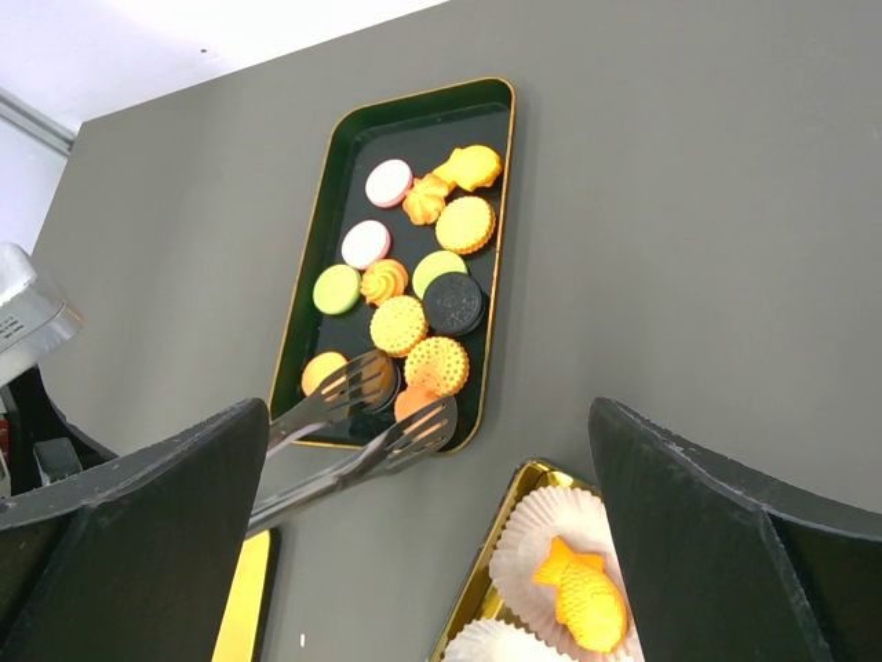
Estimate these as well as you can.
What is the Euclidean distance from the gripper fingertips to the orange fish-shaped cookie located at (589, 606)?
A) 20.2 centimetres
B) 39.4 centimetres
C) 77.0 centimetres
A)
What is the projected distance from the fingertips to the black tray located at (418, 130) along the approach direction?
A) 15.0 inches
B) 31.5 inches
A)
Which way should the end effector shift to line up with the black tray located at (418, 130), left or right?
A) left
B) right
A)
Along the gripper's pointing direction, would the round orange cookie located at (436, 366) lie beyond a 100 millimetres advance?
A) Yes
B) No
A)
